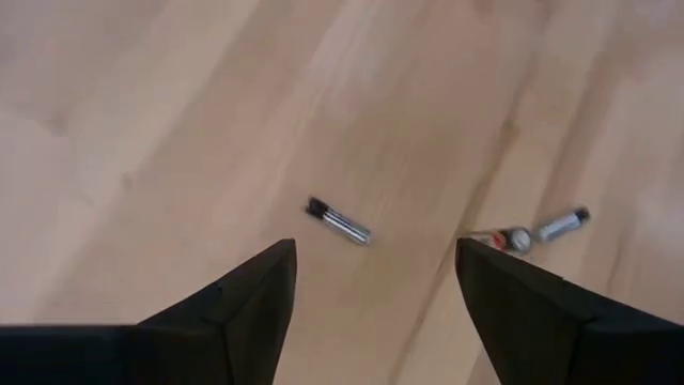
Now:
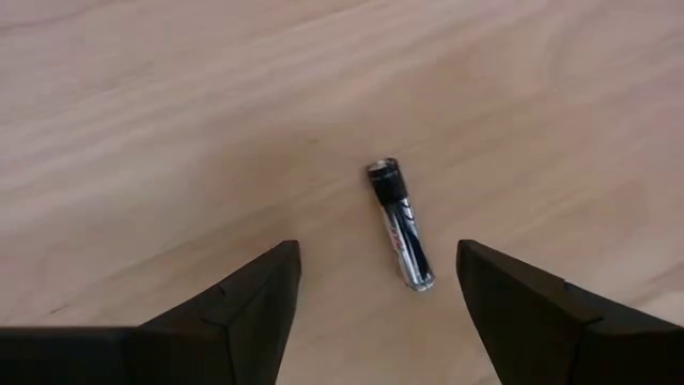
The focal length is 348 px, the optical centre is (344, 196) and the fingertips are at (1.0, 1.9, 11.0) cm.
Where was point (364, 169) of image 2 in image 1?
[301, 208]
